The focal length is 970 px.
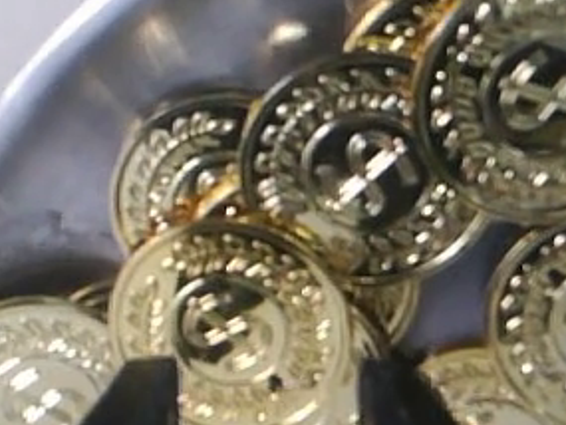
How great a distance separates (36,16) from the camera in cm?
13.2

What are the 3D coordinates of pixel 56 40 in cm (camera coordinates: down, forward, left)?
(-2.3, 13.0, 3.0)

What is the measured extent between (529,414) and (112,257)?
0.202 ft

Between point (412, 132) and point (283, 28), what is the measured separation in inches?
0.83

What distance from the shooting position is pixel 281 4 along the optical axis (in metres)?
0.12

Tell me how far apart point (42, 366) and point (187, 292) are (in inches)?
1.06

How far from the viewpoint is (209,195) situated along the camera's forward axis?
132mm

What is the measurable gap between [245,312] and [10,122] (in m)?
0.04

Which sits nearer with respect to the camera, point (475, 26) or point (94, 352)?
point (475, 26)

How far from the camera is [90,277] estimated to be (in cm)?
14.0

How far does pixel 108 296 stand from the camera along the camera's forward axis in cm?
13.9

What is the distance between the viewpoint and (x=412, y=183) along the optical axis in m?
0.12

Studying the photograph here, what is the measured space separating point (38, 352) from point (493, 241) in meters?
0.07

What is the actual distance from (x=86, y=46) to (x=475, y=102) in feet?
0.17

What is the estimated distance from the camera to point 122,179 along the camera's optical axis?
13.4 centimetres

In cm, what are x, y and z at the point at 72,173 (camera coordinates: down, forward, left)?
(-0.5, 13.5, 2.9)

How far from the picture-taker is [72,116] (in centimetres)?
13.2

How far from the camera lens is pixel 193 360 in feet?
0.44

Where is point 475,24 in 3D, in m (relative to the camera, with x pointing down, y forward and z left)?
(-0.022, 0.116, -0.023)

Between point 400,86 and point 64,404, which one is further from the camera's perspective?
point 64,404
